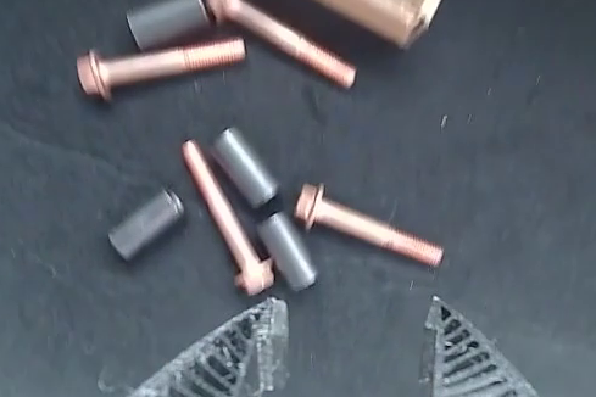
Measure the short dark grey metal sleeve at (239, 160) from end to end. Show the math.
Real size ≈ 3.7 cm
Edges: (220, 135), (268, 200)
Size in pixels = √((268 - 220)² + (200 - 135)²) = 81 px
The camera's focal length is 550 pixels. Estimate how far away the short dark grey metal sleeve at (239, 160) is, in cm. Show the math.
Depth = focal length · real size / size in pixels = 550 · 3.7 / 81 = 25.1 cm
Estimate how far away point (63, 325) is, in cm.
27.0
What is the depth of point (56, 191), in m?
0.27
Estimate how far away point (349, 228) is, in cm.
26.4
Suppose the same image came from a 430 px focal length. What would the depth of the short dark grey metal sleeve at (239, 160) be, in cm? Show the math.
Depth = focal length · real size / size in pixels = 430 · 3.7 / 81 = 19.6 cm
